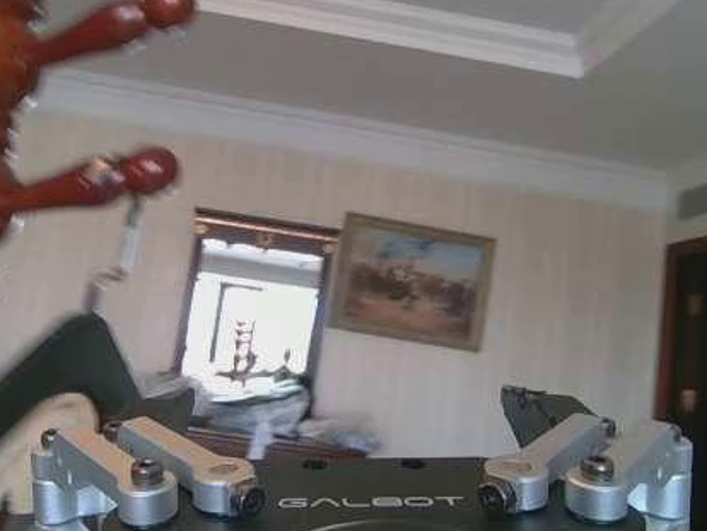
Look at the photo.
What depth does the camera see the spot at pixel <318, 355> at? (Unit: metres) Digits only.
3.45
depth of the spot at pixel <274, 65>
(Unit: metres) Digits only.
3.03
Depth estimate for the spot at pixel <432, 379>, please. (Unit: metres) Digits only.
3.56
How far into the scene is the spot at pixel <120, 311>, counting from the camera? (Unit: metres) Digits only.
3.36
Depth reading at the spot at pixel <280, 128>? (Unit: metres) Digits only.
3.58
